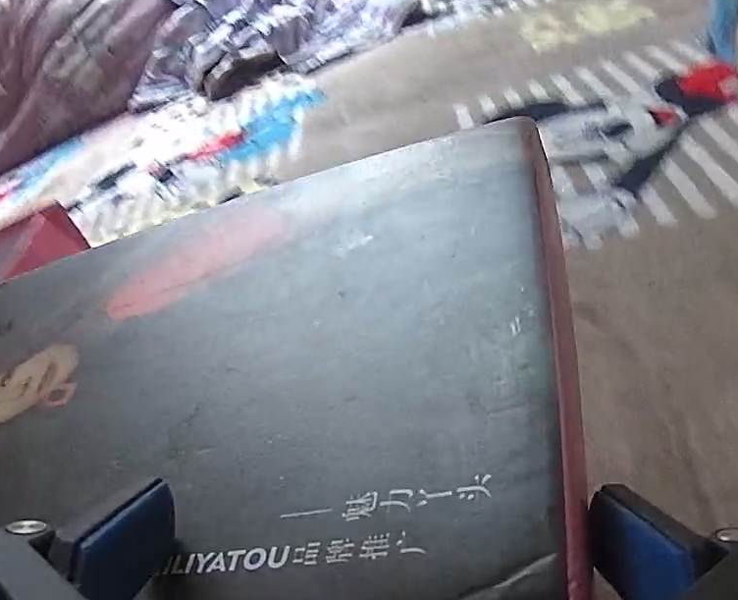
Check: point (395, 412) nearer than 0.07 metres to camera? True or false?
False.
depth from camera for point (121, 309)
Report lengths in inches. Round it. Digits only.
9
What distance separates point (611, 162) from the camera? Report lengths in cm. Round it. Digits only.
48
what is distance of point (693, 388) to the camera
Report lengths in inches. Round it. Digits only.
12
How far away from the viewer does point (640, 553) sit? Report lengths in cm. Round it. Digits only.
10
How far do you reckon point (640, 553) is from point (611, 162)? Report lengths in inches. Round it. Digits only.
16
